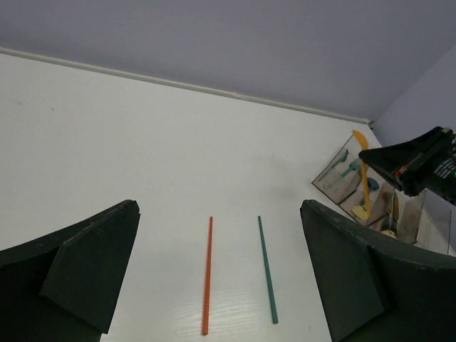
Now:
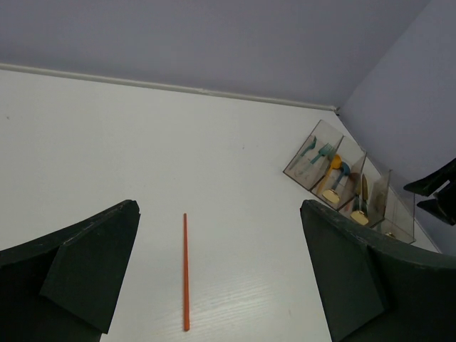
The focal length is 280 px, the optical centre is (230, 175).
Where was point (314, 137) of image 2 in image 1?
[346, 150]
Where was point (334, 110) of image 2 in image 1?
[368, 123]
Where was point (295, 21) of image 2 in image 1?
[336, 30]
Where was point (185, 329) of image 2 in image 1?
[203, 333]
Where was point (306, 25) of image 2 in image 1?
[347, 35]
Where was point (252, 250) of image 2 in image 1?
[275, 260]
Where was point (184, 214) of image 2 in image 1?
[211, 217]
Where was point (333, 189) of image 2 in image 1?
[363, 205]
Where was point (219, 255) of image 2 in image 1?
[241, 262]
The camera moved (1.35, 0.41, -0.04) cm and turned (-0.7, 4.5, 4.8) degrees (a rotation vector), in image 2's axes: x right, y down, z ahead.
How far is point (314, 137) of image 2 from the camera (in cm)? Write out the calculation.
Match in image 1: (346, 150)
Lens distortion: small
Without the rotation = (346, 150) rotated by (0.7, -4.5, -4.8) degrees = (319, 139)
Disparity in x = 319 - 314 = 5 px, too small to triangulate
Estimated depth: about 81.4 cm
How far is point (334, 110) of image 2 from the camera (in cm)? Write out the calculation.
Match in image 1: (368, 123)
Lens distortion: small
Without the rotation = (368, 123) rotated by (0.7, -4.5, -4.8) degrees = (337, 111)
Disparity in x = 337 - 334 = 3 px, too small to triangulate
Estimated depth: about 101.8 cm
